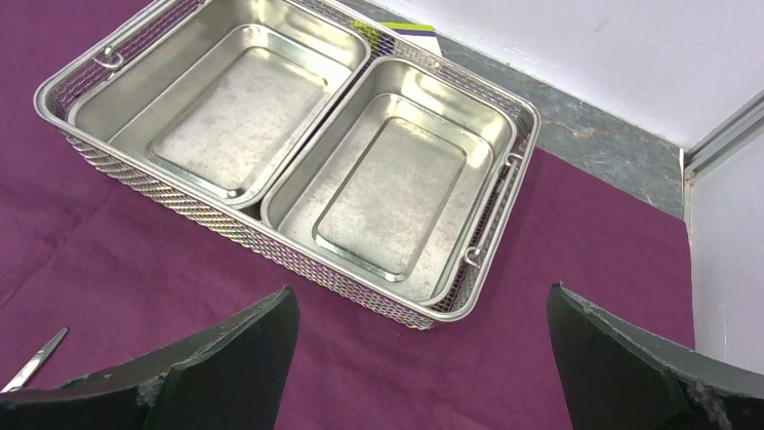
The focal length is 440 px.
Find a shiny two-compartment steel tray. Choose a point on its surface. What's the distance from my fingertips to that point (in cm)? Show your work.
Where the fingertips would meet: pixel (421, 298), depth ≈ 15.0 cm
Shiny two-compartment steel tray: pixel (206, 62), depth ≈ 43.1 cm
Ahead = object depth − fingertip depth = 43.1 − 15.0 = 28.1 cm
Right of the fingertips ≈ -21.4 cm
Down from the fingertips ≈ -19.9 cm
Straight-line distance = √(ahead² + right² + down²) = √(28.1² + (-21.4)² + (-19.9)²) = 40.5 cm
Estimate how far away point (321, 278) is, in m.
0.35
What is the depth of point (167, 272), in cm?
34.4
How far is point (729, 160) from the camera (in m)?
0.54
